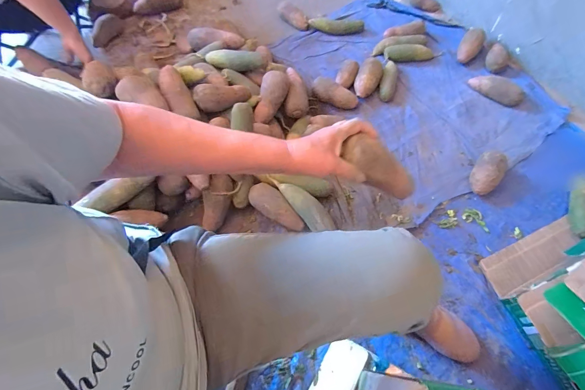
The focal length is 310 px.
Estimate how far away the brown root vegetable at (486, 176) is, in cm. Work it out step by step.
Endpoints: (501, 152), (475, 193)
True size ≈ 14.0 cm
Apparent size = √((501 − 475)² + (193 − 152)²) = 49 px
Depth = focal length × true size / apparent size = 310 × 14.0 / 49 = 88.6 cm
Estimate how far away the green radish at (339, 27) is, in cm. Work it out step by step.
Endpoints: (308, 25), (364, 28)
True size ≈ 22.2 cm
Apparent size = √((364 − 308)² + (28 − 25)²) = 56 px
Depth = focal length × true size / apparent size = 310 × 22.2 / 56 = 122.9 cm
